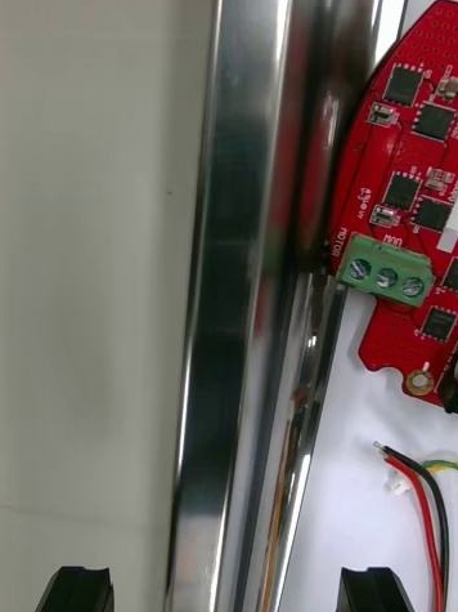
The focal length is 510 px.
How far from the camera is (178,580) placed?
0.322ft

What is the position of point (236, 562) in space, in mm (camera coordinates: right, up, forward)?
(2, -60, 115)

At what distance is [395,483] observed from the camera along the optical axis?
0.406ft

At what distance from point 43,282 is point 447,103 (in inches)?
3.59

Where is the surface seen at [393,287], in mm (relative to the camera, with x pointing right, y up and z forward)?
(29, 3, 91)

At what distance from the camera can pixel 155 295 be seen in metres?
0.116

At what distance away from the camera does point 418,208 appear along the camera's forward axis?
100mm

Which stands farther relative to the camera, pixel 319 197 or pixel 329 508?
pixel 329 508

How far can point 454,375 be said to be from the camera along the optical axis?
0.102 m

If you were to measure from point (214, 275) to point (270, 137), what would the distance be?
0.022m

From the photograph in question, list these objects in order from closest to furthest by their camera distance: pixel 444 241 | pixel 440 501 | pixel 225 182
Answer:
1. pixel 225 182
2. pixel 444 241
3. pixel 440 501

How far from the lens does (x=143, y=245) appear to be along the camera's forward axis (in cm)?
11.3

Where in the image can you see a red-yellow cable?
[431, 553]

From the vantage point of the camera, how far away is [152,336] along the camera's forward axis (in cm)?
11.9

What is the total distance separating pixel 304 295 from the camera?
109 mm

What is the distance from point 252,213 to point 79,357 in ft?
0.213

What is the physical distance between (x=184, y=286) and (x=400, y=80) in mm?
59

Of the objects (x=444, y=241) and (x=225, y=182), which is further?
(x=444, y=241)
